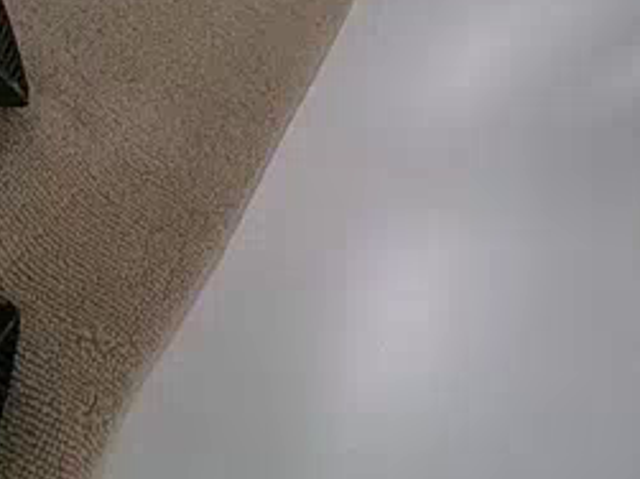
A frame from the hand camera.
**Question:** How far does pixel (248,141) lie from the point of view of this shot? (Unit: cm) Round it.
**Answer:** I'd estimate 26 centimeters.

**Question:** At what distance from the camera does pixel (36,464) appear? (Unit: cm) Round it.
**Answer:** Around 17 centimeters.

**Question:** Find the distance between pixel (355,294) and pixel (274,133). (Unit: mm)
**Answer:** About 88 millimeters.

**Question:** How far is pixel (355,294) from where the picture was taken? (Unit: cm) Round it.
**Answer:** Estimated at 27 centimeters.

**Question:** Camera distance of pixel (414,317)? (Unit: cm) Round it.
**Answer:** 29 centimeters, roughly.

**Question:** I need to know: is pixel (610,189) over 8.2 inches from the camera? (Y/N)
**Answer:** Y.

